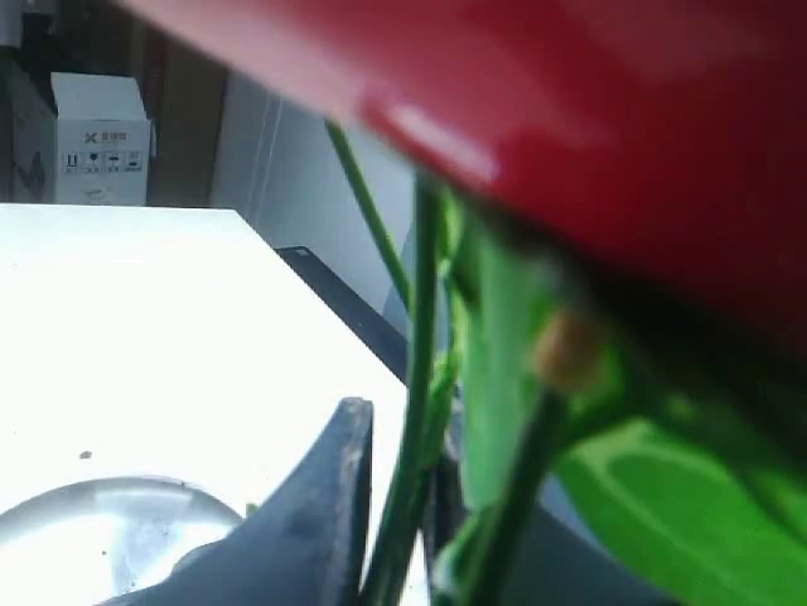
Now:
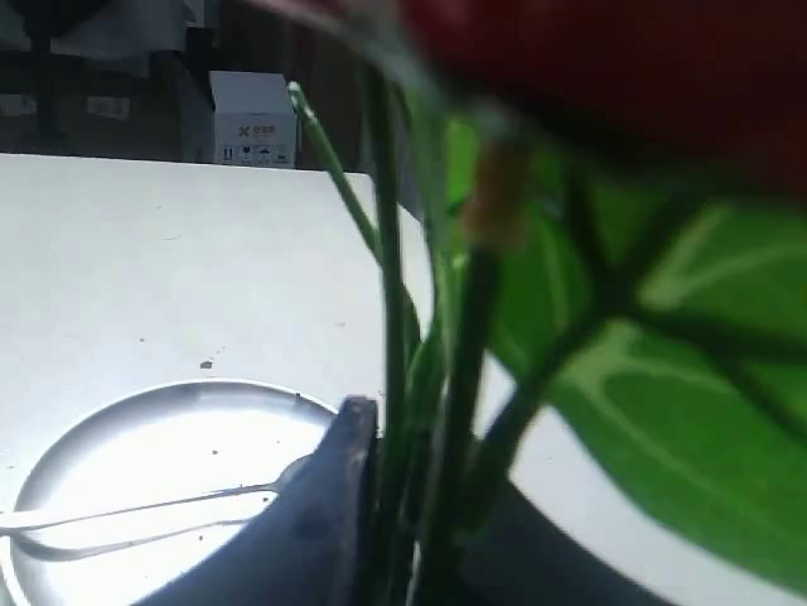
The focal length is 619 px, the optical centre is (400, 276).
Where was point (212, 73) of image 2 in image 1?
[54, 76]
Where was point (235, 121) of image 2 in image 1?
[80, 127]
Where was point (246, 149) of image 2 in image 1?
[93, 156]
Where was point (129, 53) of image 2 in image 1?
out of view
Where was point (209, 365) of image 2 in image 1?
[89, 455]
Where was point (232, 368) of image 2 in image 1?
[112, 458]
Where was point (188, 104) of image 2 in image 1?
[24, 103]
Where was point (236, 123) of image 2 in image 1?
[81, 129]
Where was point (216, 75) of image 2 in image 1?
[58, 77]
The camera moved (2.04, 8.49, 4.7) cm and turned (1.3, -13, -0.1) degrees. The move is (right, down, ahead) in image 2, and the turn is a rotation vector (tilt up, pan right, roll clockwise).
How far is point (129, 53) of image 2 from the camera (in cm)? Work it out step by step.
In image 1: out of view, so can't triangulate
Depth ≈ 203.7 cm
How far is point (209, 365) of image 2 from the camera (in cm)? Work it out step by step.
In image 1: (89, 455)
Lens distortion: small
Corrected for the turn = (89, 455) rotated by (-1.3, 13, 0.1) degrees = (248, 455)
Parallax in y = 455 − 365 = 90 px
Pixels from centre = 455 − 276 = 179 px
Depth = (focal length × move down − pixels from centre × move ahead) ÷ parallax = (619 × 8.49 − 179 × 4.7) ÷ 90 = (5255.31 − 841.3) ÷ 90 = 4414.01 ÷ 90 = 49.0 cm
